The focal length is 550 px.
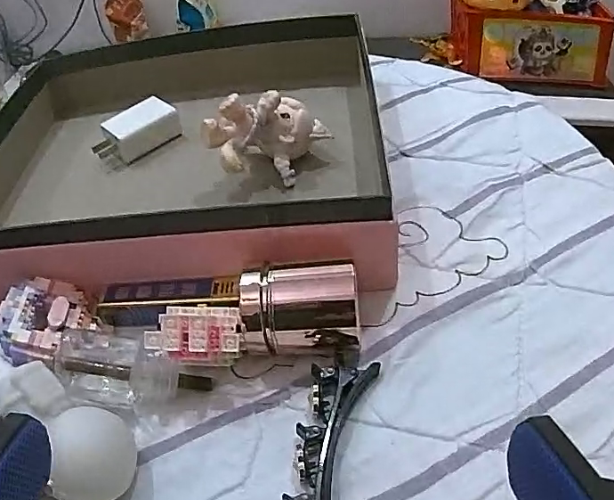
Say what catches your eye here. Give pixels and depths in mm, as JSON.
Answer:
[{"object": "pink figurine", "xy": [264, 127], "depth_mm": 330}, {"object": "rose-gold cylinder", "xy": [304, 296], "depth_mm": 238}, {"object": "white ball", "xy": [95, 456], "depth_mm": 197}, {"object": "white charger", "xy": [141, 129], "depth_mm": 380}, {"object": "orange toy box", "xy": [531, 37], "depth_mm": 964}, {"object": "dark hair clip", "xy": [327, 447], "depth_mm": 213}]

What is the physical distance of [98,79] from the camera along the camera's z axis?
44.2 centimetres

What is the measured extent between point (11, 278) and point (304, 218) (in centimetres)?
17.4

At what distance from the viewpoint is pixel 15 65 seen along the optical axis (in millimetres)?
1260

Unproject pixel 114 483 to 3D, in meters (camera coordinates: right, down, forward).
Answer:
(-0.078, 0.095, 0.200)

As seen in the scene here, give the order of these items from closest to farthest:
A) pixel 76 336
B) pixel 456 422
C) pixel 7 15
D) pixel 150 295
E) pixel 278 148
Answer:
pixel 456 422 < pixel 76 336 < pixel 150 295 < pixel 278 148 < pixel 7 15

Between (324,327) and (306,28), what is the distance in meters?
0.277

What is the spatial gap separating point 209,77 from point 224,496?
34.2 cm

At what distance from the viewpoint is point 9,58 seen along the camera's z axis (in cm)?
124.3

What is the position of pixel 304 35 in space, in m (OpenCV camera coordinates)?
(0.000, -0.173, 0.421)

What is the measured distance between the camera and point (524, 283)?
0.275 metres

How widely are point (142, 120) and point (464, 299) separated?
259mm

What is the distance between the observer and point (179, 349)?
0.778 feet

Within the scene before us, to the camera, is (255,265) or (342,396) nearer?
(342,396)

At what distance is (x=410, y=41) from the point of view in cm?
120.2

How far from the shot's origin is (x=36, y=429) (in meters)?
0.099

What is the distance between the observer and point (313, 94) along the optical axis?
1.405ft
